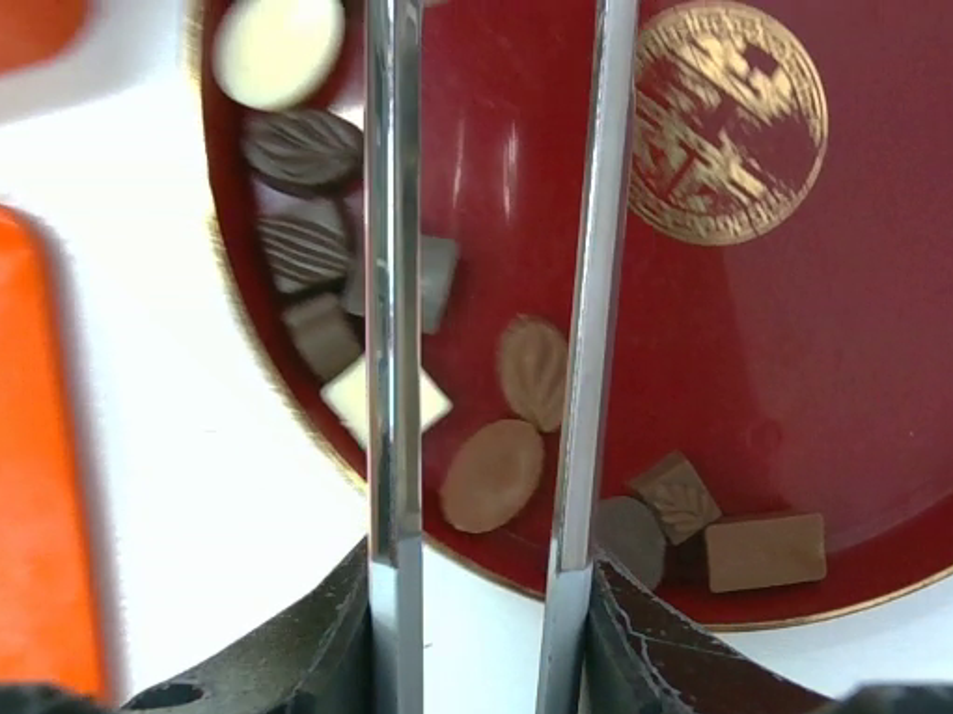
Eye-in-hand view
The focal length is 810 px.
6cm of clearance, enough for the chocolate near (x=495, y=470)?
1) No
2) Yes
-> 2
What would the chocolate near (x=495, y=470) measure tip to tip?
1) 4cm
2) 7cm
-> 1
